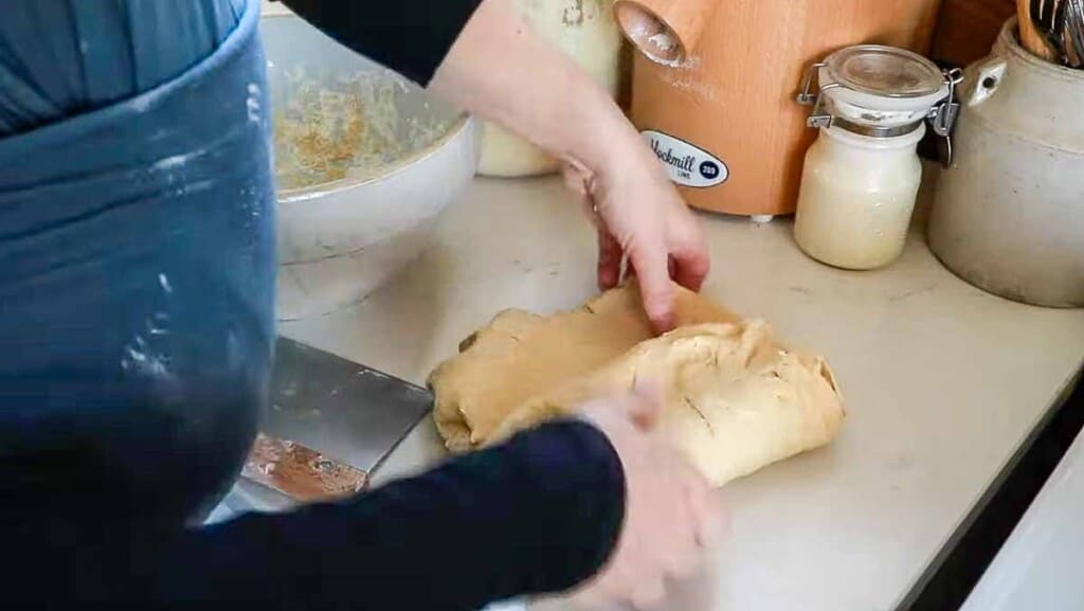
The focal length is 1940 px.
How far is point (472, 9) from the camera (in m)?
1.30
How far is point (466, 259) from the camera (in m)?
1.69
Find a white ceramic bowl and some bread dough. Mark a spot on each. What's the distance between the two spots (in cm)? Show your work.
White ceramic bowl: pixel (362, 199), depth ≈ 146.9 cm
Bread dough: pixel (615, 351), depth ≈ 149.8 cm
Gap in the image plane ≈ 22.5 cm
Depth gap = 149.8 - 146.9 = 2.9 cm
Total distance = √(gap in the image plane² + depth gap²) = √(22.5² + 2.9²) = 22.7 cm
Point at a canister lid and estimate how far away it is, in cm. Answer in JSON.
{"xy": [885, 72], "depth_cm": 160.9}
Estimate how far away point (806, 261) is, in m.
1.68
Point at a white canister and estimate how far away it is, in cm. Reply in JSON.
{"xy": [866, 154], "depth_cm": 159.9}
